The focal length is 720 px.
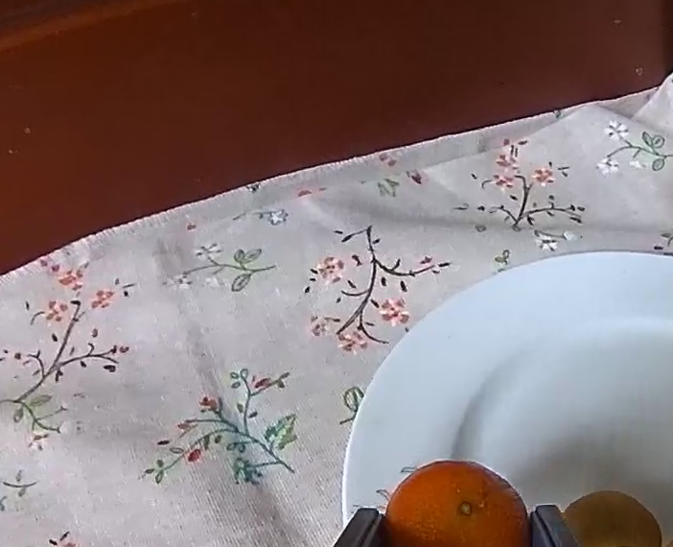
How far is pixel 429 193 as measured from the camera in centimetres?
32.0

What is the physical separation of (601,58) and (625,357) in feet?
0.565

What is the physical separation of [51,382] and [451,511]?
6.88 inches

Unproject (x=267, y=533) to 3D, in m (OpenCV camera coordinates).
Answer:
(-0.022, 0.076, 0.202)

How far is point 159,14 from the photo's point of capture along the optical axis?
247mm

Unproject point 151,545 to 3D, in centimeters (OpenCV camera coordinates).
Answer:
(-5.8, 7.9, 20.0)

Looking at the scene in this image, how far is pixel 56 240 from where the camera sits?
0.289 metres

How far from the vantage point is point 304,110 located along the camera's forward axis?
0.299 metres

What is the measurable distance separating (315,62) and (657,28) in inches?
7.21

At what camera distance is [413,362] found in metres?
0.231

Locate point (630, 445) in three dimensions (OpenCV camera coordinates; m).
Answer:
(0.094, 0.055, 0.211)

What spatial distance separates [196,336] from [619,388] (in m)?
0.153

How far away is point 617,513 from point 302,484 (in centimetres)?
9.6

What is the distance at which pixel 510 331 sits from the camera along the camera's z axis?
244 millimetres

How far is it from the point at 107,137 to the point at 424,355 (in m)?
0.150

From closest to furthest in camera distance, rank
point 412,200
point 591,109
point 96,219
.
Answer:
1. point 96,219
2. point 412,200
3. point 591,109

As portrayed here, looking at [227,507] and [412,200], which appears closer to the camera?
[227,507]

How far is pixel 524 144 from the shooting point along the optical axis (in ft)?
1.116

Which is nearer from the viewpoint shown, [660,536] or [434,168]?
[660,536]

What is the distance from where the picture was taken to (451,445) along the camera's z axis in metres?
0.212

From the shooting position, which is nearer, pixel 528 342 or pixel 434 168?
pixel 528 342

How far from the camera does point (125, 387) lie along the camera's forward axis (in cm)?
24.8

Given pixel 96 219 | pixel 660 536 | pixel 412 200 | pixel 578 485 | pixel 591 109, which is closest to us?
pixel 660 536
